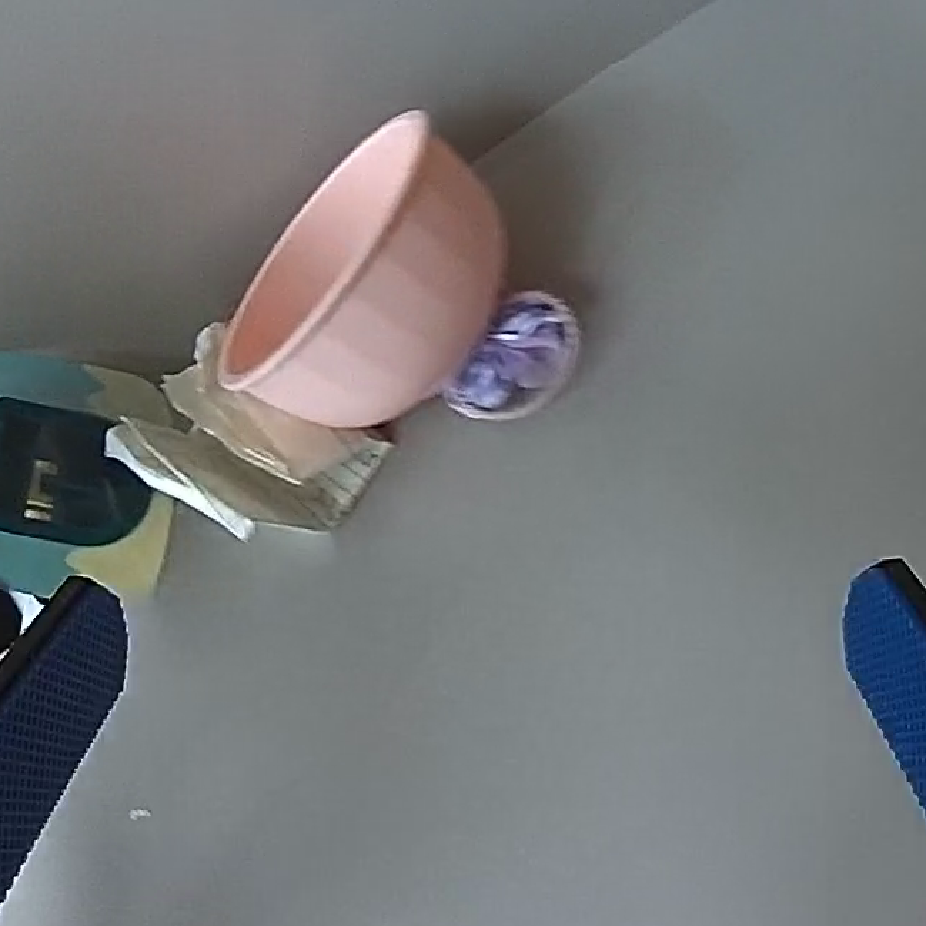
If the robot turns its camera a little to the right, does the teal card package @ (13, 472) move toward the middle of the view?
no
From the camera's view, which way should the teal card package @ (13, 472) not be slid if it is meant to get closer to the small crumpled purple wrapper @ (527, 358) sideways: right or left?
left
